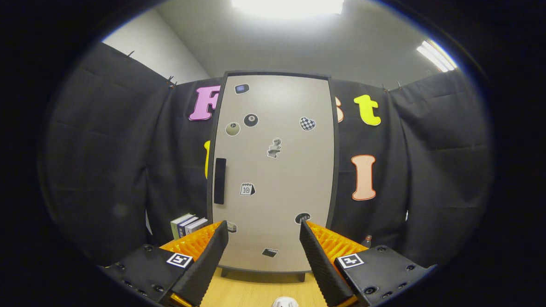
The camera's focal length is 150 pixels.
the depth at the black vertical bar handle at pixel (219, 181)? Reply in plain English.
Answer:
The camera's distance to the black vertical bar handle at pixel (219, 181) comes out to 408 millimetres.
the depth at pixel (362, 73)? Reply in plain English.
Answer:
The camera's distance to pixel (362, 73) comes out to 1825 millimetres.
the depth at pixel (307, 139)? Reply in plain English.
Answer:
The camera's distance to pixel (307, 139) comes out to 419 millimetres.
